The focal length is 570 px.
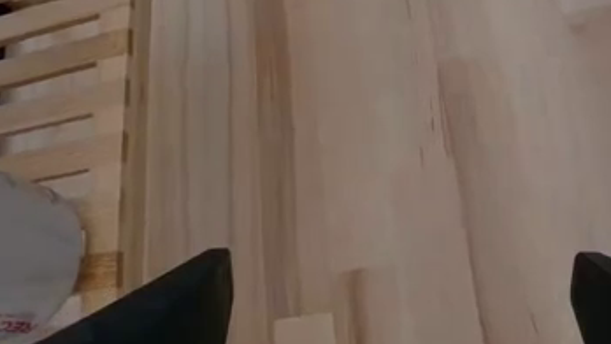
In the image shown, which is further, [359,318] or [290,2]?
[290,2]

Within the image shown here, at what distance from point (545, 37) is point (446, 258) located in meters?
0.172

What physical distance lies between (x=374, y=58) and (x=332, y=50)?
3.5 centimetres

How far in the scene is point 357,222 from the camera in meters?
0.387

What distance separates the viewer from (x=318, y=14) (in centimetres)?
45.6

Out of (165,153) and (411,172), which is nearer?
(411,172)

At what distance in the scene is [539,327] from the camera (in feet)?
1.073

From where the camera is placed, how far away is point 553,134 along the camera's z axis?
36.2 centimetres

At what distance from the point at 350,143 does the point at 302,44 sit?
9.5 centimetres

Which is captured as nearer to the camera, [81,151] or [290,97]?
[81,151]

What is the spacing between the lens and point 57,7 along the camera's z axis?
29.8 cm

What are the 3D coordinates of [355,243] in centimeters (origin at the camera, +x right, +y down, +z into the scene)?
(3.5, 4.8, 38.3)

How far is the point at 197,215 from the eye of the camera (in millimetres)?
430

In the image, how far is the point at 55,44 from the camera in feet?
1.034

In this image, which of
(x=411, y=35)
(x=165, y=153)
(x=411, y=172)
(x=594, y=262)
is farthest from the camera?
(x=165, y=153)

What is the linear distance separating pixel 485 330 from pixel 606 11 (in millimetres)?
236

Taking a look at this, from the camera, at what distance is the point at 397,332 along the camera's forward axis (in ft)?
1.161

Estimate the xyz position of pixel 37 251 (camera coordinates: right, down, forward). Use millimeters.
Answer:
(-95, 29, 213)

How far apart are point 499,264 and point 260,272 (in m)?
0.161

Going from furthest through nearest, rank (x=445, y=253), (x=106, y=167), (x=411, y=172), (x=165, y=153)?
(x=165, y=153) → (x=411, y=172) → (x=445, y=253) → (x=106, y=167)

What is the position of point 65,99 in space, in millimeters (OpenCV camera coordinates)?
(-109, -33, 275)

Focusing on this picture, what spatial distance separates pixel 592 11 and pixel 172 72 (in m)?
0.326

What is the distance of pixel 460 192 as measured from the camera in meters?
0.370
